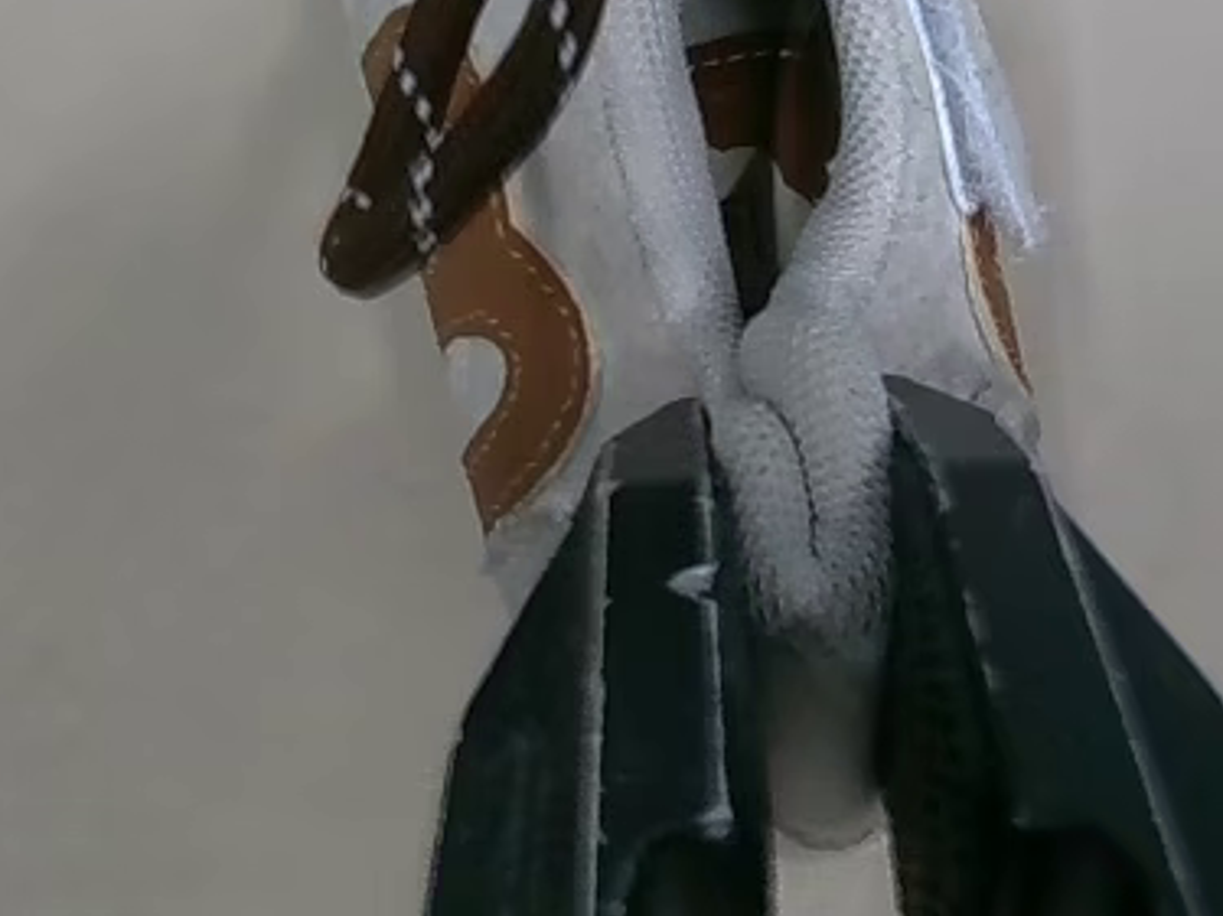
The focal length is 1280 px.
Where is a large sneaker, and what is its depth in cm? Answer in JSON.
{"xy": [689, 151], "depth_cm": 10.7}
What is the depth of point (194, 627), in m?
0.130
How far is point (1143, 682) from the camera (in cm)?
6.5
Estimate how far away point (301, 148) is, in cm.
16.5
